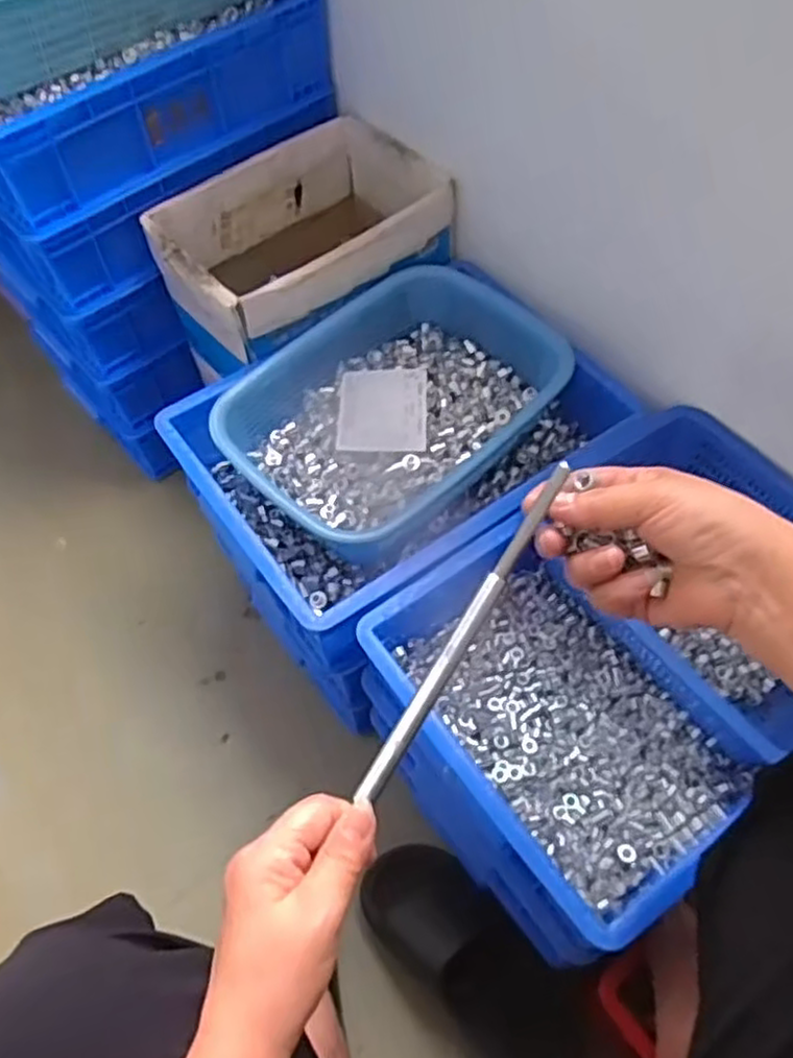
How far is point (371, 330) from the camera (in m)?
0.749
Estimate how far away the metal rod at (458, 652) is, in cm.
38.0
